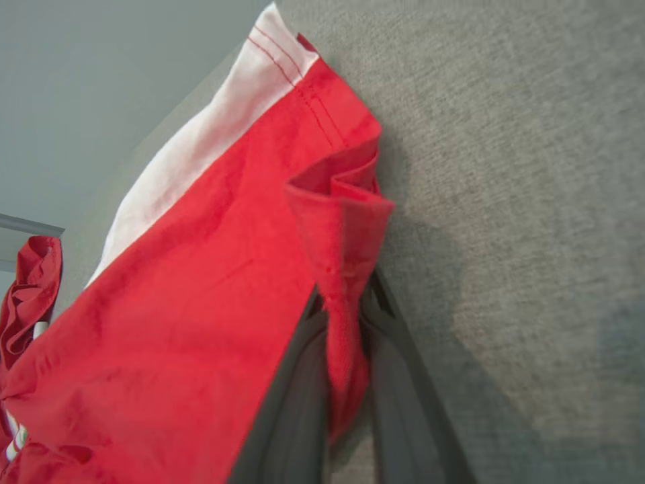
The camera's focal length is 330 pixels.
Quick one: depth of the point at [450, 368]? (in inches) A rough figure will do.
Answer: 3 inches
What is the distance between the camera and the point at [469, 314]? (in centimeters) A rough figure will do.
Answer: 8 centimeters
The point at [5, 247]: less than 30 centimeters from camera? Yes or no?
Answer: no
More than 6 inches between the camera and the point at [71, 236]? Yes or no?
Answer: yes
